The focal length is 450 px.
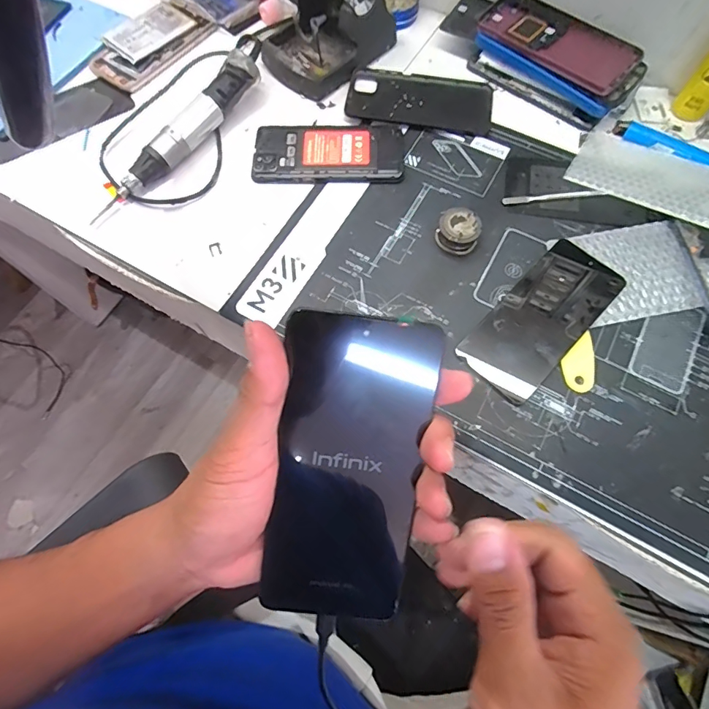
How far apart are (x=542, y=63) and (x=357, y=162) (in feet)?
0.76

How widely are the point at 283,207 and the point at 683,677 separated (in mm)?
1103

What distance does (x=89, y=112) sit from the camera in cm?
50.4

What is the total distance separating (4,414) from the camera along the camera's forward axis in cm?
118.2

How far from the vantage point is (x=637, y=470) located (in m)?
0.35

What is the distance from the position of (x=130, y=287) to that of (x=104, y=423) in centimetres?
82.0

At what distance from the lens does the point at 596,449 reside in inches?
14.22

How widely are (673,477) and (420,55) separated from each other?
0.53 m

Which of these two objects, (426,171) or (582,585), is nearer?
(582,585)

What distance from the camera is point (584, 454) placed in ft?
1.18

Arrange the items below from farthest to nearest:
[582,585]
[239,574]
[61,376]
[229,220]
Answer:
[61,376]
[229,220]
[239,574]
[582,585]

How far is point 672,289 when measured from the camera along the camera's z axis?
40.7cm

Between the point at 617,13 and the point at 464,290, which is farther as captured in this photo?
the point at 617,13

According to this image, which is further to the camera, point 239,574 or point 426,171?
point 426,171

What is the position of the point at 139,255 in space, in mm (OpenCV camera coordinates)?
(-207, -96, 431)

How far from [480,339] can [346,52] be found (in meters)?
0.38

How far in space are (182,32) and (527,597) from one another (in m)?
0.66

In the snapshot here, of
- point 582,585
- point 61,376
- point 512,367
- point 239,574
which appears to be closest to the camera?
point 582,585

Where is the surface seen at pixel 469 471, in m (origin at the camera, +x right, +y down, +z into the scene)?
(0.104, 0.106, 0.405)

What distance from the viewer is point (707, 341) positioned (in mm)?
395

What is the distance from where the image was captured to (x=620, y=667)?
0.17 meters

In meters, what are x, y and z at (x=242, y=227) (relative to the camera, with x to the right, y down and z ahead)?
(-0.111, -0.125, 0.440)

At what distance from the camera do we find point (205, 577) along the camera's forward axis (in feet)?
0.76
